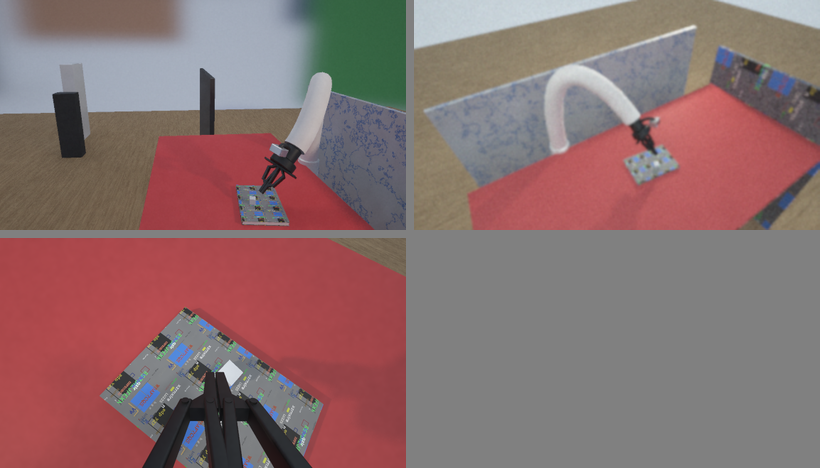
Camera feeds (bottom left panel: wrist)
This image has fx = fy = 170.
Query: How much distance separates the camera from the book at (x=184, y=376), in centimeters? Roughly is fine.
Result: about 18 cm
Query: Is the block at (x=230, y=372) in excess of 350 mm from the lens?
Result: no
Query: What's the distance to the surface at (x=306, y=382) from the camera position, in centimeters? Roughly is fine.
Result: about 21 cm
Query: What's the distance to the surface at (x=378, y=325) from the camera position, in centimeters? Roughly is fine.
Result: about 27 cm
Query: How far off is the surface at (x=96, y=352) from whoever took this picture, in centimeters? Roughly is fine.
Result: about 19 cm
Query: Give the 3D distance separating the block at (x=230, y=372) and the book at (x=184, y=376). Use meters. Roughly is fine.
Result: about 0.05 m
